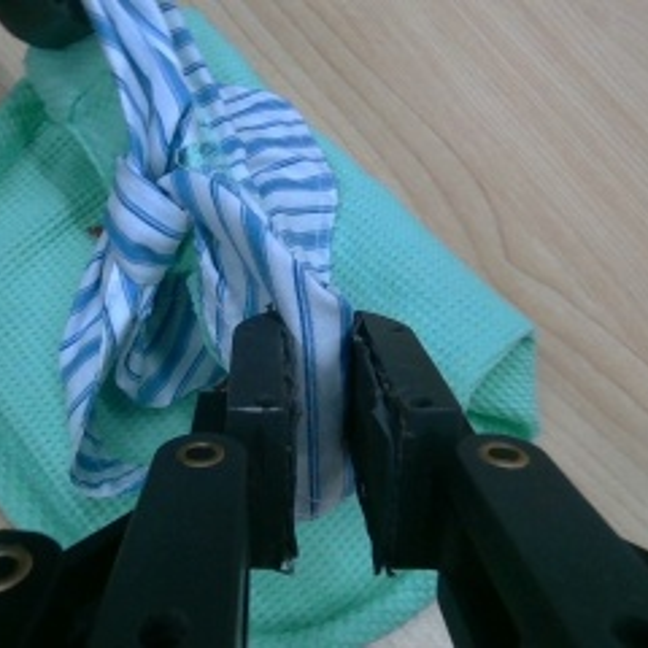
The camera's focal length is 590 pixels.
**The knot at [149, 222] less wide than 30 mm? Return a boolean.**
True

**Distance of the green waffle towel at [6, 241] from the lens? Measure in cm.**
17.1

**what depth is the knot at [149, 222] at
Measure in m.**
0.097

